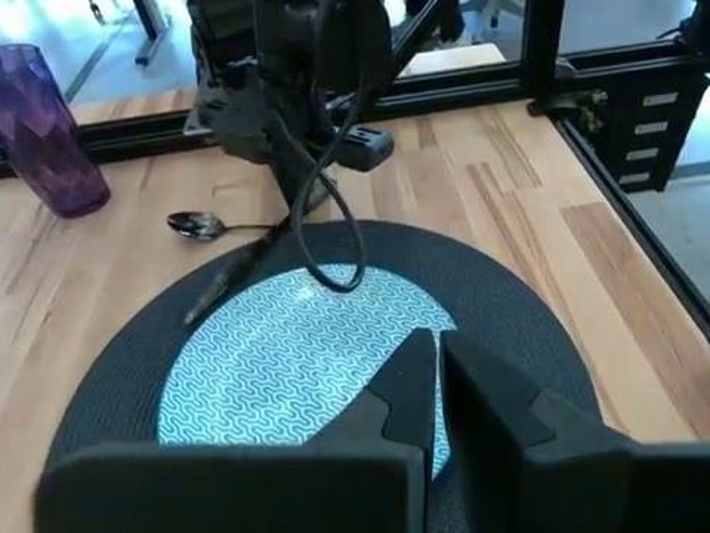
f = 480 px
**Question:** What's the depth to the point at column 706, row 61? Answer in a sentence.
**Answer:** The point at column 706, row 61 sits about 58.7cm away.

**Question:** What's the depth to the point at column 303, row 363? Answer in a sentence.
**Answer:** The point at column 303, row 363 sits about 35.3cm away.

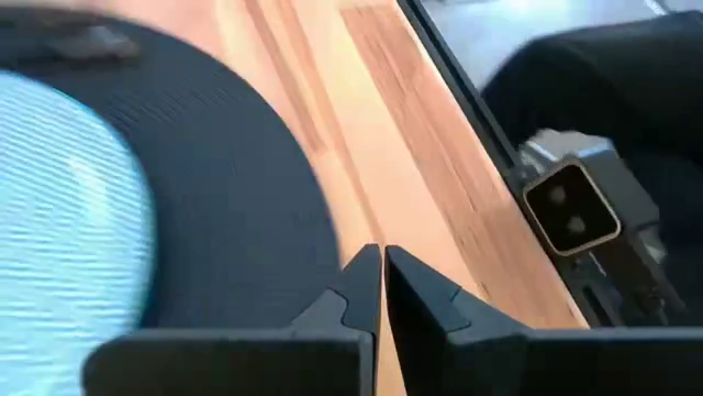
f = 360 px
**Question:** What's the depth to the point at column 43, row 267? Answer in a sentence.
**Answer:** The point at column 43, row 267 sits about 15.8cm away.

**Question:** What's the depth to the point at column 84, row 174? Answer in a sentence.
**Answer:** The point at column 84, row 174 sits about 17.7cm away.

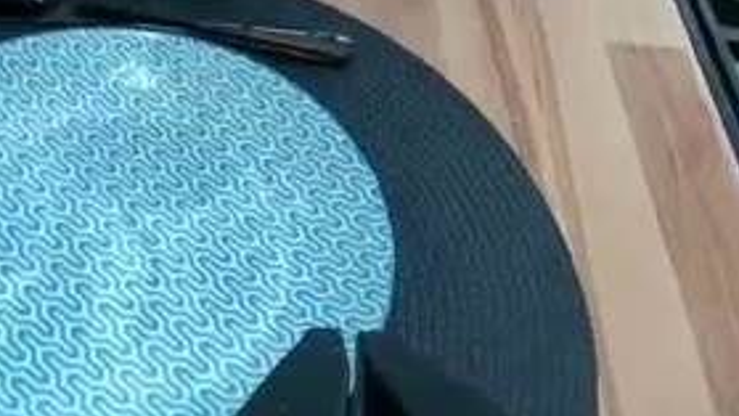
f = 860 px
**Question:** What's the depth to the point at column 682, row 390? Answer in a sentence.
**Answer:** The point at column 682, row 390 sits about 35.1cm away.

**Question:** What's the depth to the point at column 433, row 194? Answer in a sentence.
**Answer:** The point at column 433, row 194 sits about 37.9cm away.

